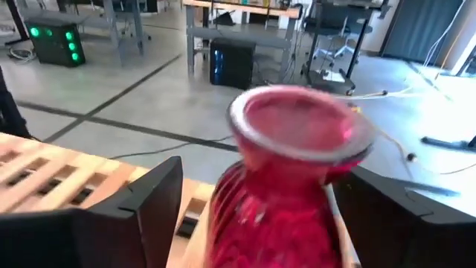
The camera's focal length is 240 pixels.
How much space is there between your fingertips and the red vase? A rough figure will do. roughly 3 cm
